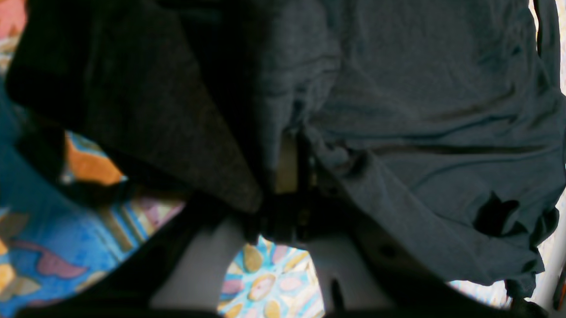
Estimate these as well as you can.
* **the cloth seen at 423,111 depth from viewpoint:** 19 centimetres
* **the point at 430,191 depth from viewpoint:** 21 centimetres
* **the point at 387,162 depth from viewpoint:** 18 centimetres
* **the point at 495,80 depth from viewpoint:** 25 centimetres
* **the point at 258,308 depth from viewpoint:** 14 centimetres
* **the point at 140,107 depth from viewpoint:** 8 centimetres
